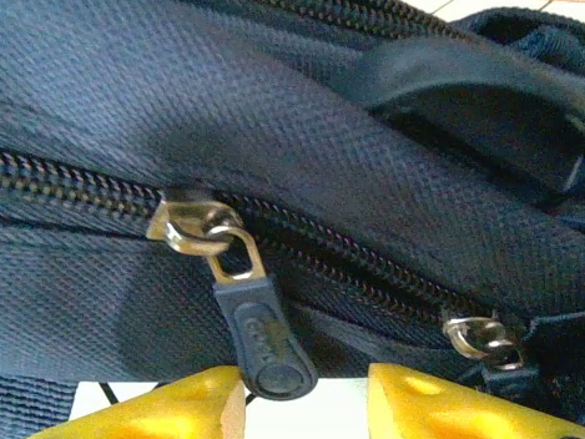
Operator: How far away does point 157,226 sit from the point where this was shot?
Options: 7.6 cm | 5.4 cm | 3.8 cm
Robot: 7.6 cm
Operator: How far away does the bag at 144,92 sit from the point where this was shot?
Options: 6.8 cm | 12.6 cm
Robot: 6.8 cm
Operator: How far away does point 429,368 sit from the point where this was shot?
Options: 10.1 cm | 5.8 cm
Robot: 10.1 cm
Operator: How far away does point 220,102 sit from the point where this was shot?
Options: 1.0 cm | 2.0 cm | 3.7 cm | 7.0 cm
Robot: 7.0 cm
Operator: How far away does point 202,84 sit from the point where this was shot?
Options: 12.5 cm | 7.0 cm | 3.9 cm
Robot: 7.0 cm
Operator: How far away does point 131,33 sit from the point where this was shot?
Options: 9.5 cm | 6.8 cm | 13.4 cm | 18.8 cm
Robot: 6.8 cm
